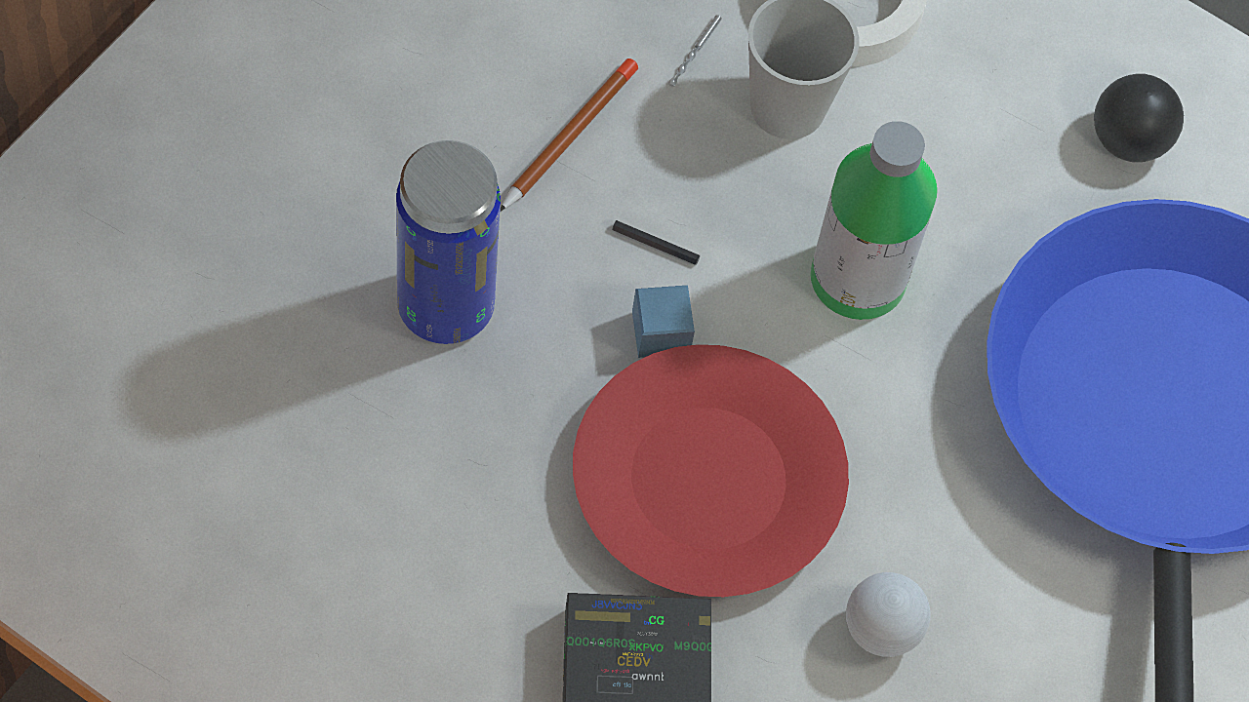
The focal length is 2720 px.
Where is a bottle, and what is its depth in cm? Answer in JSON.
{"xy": [874, 224], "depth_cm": 159.7}
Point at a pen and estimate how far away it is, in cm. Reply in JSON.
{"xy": [570, 132], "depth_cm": 173.3}
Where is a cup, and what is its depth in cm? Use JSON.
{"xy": [800, 55], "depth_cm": 175.3}
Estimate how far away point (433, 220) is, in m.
1.536
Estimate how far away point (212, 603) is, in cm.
158.2
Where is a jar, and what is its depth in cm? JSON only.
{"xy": [447, 241], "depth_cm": 155.1}
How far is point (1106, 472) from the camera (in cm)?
165.6
